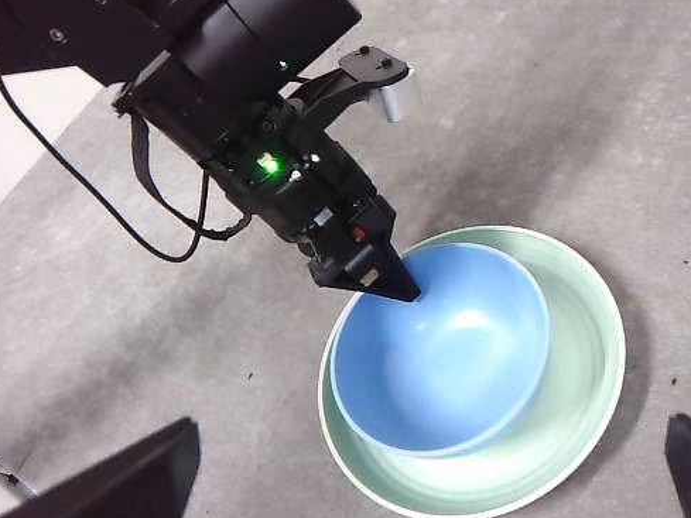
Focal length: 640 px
**Reading the camera's view from left to right, is the gripper reached after the green light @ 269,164?**
Yes.

**Going to the green light and then back again, does the gripper move leftward first, in the camera's view?**
Yes.

**Which side of the image, left or right, is nearer to the green plate @ 488,482?**
Right.

